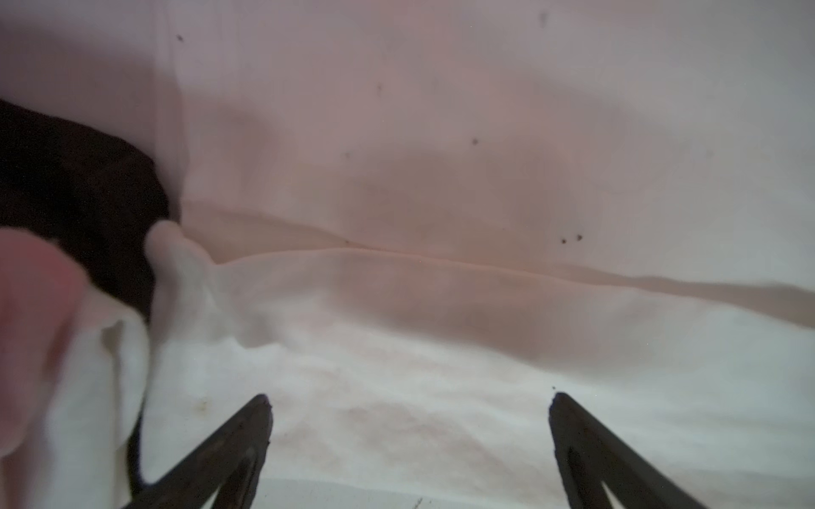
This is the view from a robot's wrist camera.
The along-axis distance from the fingertips to the dark cloth at [80, 198] works out to 3.6 centimetres.
Aligning the TCP with the dark cloth at [80, 198] requires a shift to the left.
In the gripper's frame, the dark cloth at [80, 198]'s up/down displacement from the approach line is 5.8 centimetres up.
